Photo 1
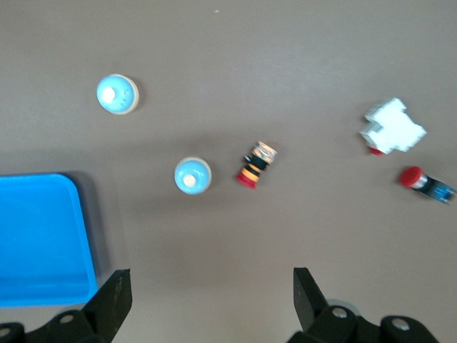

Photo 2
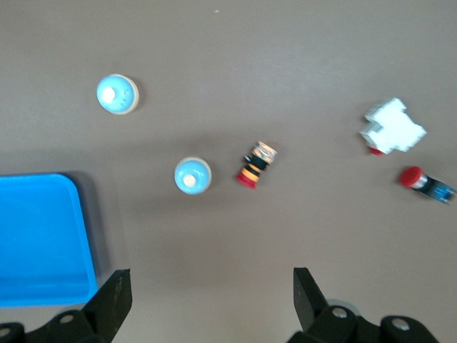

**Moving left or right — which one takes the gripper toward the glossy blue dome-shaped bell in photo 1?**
left

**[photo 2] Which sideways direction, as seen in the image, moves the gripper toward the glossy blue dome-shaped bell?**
left

